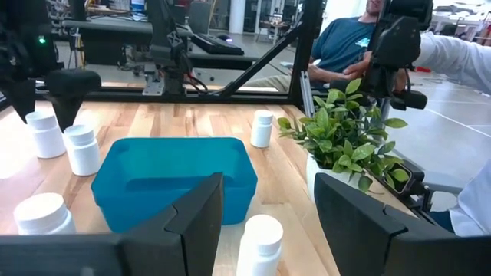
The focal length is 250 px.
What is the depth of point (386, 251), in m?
0.06
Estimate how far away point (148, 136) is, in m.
0.51
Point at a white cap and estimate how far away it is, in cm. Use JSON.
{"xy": [263, 233], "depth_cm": 22.8}
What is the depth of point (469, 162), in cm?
201.9
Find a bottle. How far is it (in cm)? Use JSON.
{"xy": [259, 250], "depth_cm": 22.3}
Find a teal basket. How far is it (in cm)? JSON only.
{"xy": [135, 199], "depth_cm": 27.0}
